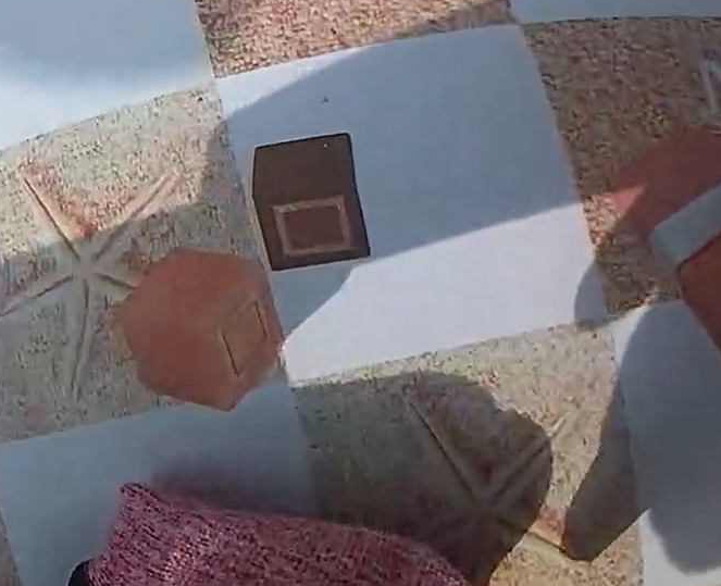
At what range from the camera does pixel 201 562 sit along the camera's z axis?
0.096 meters

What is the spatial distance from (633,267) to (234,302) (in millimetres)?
80

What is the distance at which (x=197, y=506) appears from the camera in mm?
106

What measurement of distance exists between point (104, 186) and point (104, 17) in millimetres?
40

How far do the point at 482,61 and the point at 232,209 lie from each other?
0.060 metres

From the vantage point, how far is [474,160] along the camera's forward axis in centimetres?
12.9

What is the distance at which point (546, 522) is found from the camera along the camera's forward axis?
0.404 ft

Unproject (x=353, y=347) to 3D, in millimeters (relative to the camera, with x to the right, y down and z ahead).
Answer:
(-1, 10, 125)

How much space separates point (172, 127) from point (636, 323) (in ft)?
0.328

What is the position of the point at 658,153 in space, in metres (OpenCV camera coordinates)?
(0.064, -0.032, 0.132)

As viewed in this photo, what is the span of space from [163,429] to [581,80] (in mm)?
112

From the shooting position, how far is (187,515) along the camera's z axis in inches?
4.04

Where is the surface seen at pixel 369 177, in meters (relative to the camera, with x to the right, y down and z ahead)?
(0.002, -0.022, 0.128)

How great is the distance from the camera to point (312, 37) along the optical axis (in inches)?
5.14

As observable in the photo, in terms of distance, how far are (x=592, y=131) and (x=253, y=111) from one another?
69 millimetres

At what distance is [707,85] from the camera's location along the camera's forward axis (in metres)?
0.134

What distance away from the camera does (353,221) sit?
127mm

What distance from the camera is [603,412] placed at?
4.96 inches
